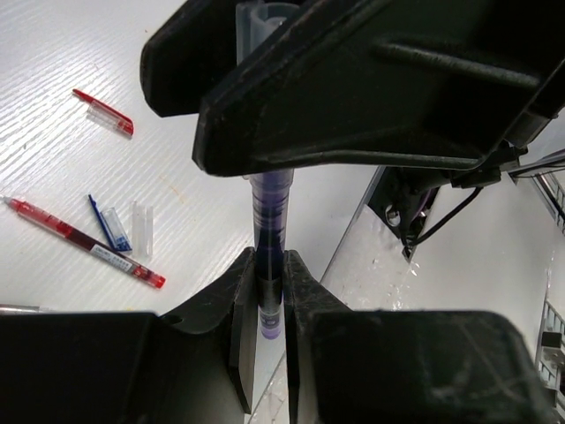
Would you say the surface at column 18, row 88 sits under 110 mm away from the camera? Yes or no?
No.
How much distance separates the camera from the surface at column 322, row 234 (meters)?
0.385 m.
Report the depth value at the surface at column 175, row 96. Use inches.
2.8 in.
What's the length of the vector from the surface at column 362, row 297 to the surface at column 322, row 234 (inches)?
3.5 in.
